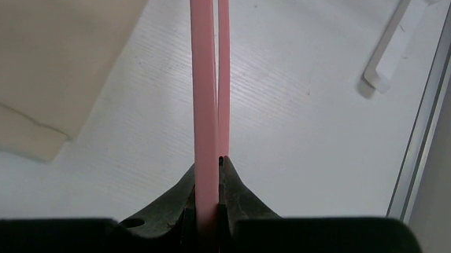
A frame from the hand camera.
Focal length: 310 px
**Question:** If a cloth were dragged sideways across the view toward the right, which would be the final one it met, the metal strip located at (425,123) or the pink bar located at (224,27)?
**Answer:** the metal strip

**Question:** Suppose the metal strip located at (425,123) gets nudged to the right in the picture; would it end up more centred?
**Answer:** no

